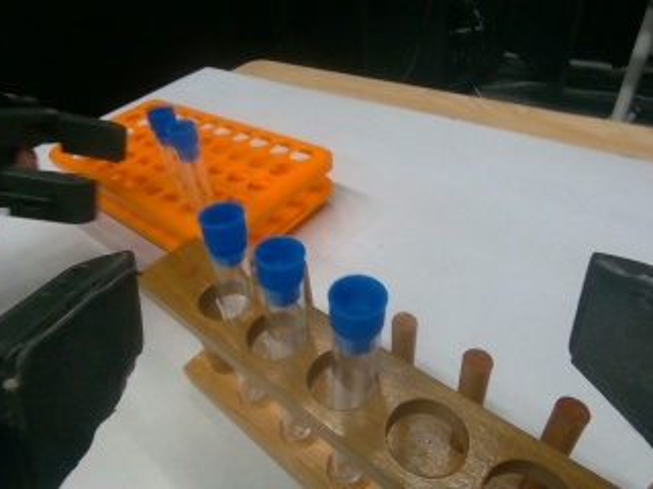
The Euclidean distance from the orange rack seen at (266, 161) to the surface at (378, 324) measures 240 millimeters.
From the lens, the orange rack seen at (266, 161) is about 336 millimeters away.
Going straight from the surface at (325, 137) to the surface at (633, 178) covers 263 millimeters.
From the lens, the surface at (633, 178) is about 343 millimeters away.
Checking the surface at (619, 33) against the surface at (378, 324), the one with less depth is the surface at (378, 324).
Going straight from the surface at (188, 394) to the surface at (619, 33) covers 2216 millimeters.
